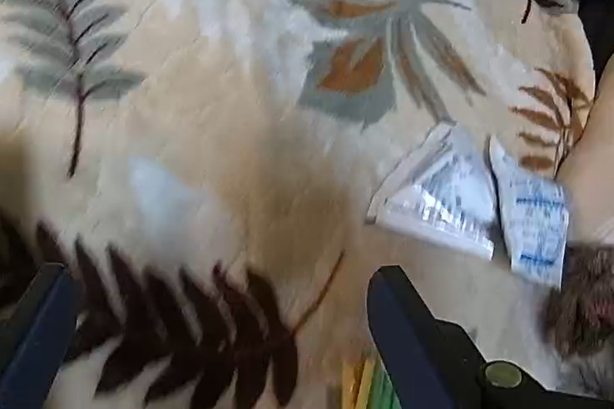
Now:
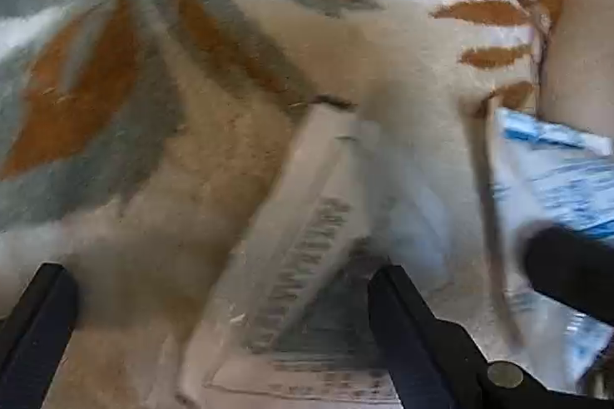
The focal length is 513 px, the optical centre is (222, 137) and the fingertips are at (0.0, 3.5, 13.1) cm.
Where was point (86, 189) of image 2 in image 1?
[351, 111]
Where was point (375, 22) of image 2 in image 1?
[481, 100]
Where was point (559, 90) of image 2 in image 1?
[569, 173]
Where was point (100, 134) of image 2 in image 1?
[361, 92]
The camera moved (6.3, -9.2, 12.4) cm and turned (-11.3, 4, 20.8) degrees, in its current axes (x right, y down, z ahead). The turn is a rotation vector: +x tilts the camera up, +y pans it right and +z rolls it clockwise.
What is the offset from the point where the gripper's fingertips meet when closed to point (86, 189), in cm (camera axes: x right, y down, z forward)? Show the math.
Match in image 1: (351, 111)
Lens distortion: small
Corrected for the turn = (351, 111) rotated by (11.3, -4, -20.8) degrees = (282, -29)
Disparity in y = -29 - 189 = -218 px
Pixels from centre = -29 - 137 = -166 px
Depth = (focal length · move down - pixels from centre · move ahead) / disparity = (513 · (-9.2) - (-166) · 12.4) / (-218) = (-4719.6 - (-2058.4)) / (-218) = -2661.2 / (-218) = 12.2 cm
Right of the camera = (x - centre x) · depth / focal length = (86 - 222) · 12.2 / 513 = -3.2 cm
Down from the camera = (y - centre y) · depth / focal length = (189 - 137) · 12.2 / 513 = 1.2 cm
From the fingertips = (right, down, depth) - fingertips = (-3.2, 1.2, 12.2) - (0.0, 3.5, 13.1) = (-3.2, -2.3, -0.9) cm
Between the fingers? no
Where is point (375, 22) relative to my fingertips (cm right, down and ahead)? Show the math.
Match in image 1: (481, 100)
Lens distortion: too large to triangulate
Depth by eye ≈ 15.7 cm
Right of the camera ≈ 4.9 cm
Down from the camera ≈ -3.7 cm
From the fingertips = (right, down, depth) - fingertips = (4.9, -3.7, 15.7) - (0.0, 3.5, 13.1) = (4.9, -7.2, 2.6) cm
Between the fingers? no
